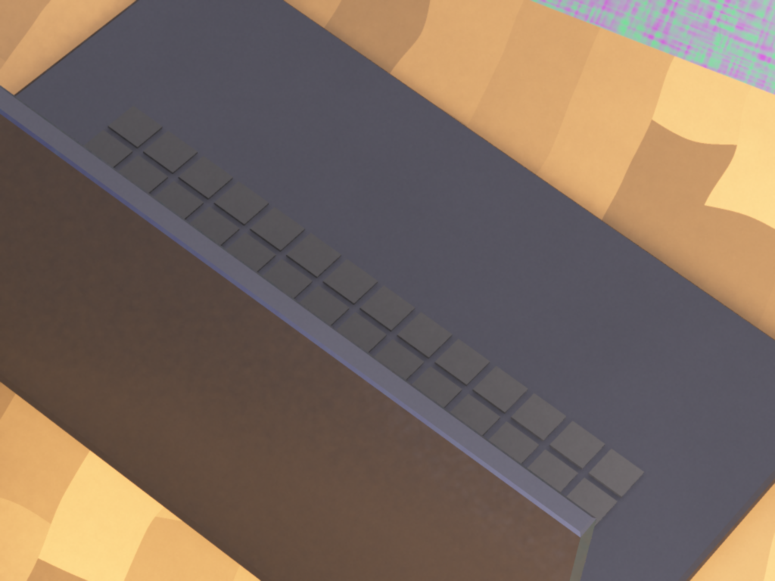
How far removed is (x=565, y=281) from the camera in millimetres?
1170

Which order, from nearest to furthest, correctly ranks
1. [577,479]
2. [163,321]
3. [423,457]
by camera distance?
[423,457] < [163,321] < [577,479]

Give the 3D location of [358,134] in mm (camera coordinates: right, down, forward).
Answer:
(-12, -66, 1200)

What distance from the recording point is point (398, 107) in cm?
121.3

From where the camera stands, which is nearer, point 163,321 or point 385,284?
point 163,321

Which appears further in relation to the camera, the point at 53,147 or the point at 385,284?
the point at 385,284

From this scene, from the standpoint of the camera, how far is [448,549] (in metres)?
0.923

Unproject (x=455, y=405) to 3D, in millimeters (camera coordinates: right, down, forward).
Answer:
(27, 45, 1122)

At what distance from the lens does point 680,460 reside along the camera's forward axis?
1.125m

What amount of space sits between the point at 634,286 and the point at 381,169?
0.381 feet

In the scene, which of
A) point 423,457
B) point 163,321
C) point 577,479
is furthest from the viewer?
point 577,479

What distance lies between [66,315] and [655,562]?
252 mm

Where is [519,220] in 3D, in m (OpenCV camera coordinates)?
(0.055, -0.029, 1.186)

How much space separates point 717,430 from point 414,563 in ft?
0.735

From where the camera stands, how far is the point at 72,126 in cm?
117.6

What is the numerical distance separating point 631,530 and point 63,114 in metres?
0.292

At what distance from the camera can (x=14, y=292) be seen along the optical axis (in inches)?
40.20

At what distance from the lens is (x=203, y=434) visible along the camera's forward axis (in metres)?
0.997

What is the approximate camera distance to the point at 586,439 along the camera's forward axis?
1.122 m

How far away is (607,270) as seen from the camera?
117.8cm

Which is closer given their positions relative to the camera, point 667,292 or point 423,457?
point 423,457

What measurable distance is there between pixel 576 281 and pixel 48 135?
328 millimetres

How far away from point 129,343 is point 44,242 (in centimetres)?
4.7
